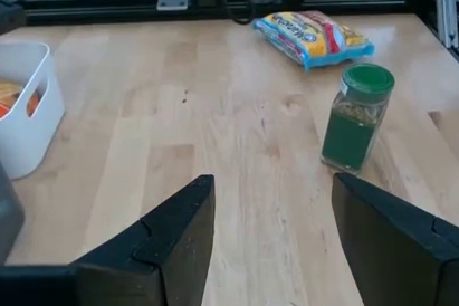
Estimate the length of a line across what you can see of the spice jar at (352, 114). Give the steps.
Actual size ≈ 4.3 cm
Edges: (332, 108), (380, 124)
Size in pixels = sqrt((380 - 332)^2 + (124 - 108)^2) = 51 px
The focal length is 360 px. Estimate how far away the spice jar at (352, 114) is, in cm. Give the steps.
Depth = focal length * actual size / size in pixels = 360 * 4.3 / 51 = 30.4 cm
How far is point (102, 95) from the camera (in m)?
0.464
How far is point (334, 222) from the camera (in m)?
0.330
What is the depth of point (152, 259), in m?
0.059
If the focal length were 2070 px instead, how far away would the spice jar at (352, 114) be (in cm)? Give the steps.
Depth = focal length * actual size / size in pixels = 2070 * 4.3 / 51 = 174.5 cm
